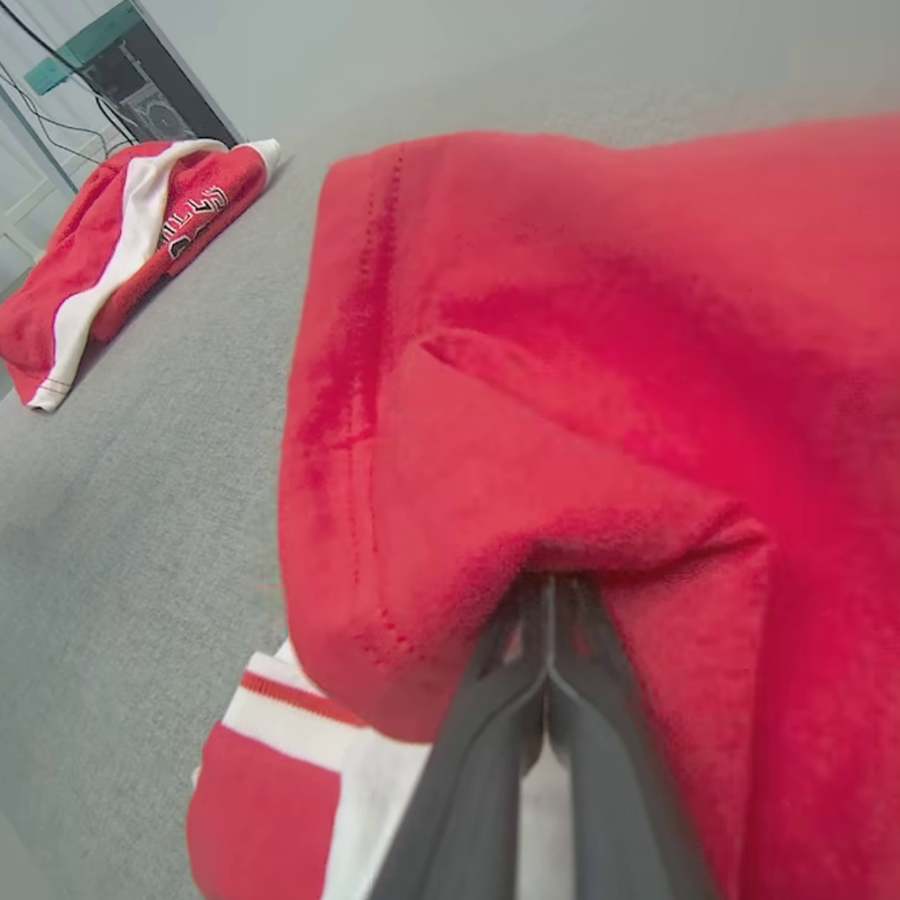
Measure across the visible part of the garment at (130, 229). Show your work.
Actual size ≈ 18.5 cm
Edge pixels: (4, 362), (216, 141)
Size in the image = √((216 - 4)² + (362 - 141)²) = 306 px
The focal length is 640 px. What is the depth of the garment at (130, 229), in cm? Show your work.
Distance = focal length × actual size / size in the image = 640 × 18.5 / 306 = 38.7 cm
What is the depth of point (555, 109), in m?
0.26
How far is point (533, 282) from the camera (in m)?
0.12
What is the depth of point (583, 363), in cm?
11.2
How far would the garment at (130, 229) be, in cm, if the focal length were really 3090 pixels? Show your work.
Distance = focal length × actual size / size in the image = 3090 × 18.5 / 306 = 186.8 cm
